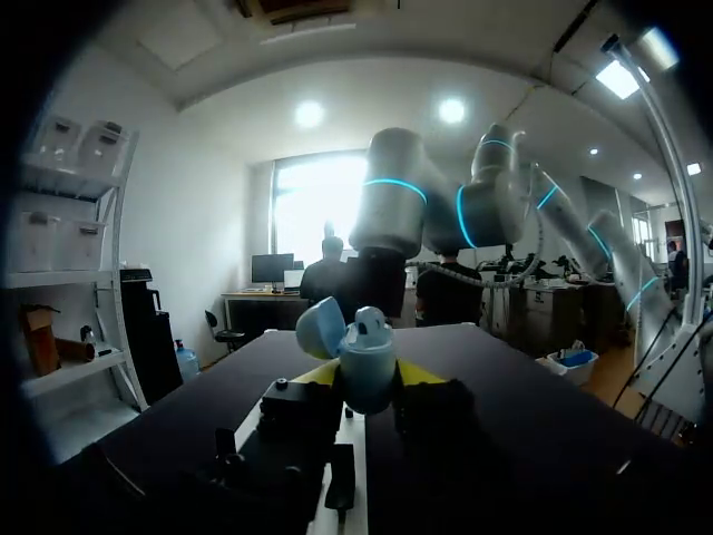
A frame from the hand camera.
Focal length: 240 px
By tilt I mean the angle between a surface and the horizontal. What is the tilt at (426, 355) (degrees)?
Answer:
~0 deg
